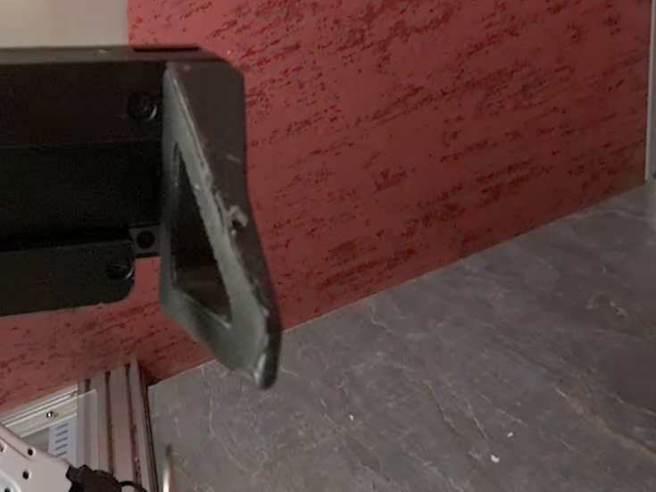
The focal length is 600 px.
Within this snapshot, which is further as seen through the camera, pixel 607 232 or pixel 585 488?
pixel 607 232

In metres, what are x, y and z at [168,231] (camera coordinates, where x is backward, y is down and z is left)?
(-0.161, -0.004, 0.044)

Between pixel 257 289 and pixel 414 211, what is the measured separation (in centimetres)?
72.8

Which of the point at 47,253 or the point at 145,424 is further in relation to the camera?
the point at 145,424

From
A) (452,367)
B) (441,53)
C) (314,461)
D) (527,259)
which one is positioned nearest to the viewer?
(314,461)

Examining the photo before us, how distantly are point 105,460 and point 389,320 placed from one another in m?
0.37

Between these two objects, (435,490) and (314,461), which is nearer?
(435,490)

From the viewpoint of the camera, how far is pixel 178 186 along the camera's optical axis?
152 mm

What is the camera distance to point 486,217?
2.868 feet

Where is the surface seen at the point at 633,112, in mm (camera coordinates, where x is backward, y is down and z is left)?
(-874, -153, -355)

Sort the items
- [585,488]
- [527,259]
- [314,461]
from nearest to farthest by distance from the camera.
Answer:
[585,488], [314,461], [527,259]

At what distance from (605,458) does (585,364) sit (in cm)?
10.1

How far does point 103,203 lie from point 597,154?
82.3cm

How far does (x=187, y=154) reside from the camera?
138 millimetres

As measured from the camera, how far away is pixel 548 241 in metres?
0.82

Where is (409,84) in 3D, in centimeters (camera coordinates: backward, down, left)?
(-74.5, -17.4, -8.3)

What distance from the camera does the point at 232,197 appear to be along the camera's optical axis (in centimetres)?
12.4

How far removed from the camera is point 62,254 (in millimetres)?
159

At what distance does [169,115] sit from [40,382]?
2.386ft

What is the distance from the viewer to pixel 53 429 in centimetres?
71.3

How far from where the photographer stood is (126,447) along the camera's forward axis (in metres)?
0.68

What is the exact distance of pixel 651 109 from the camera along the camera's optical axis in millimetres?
874

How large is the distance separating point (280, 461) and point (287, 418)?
51mm
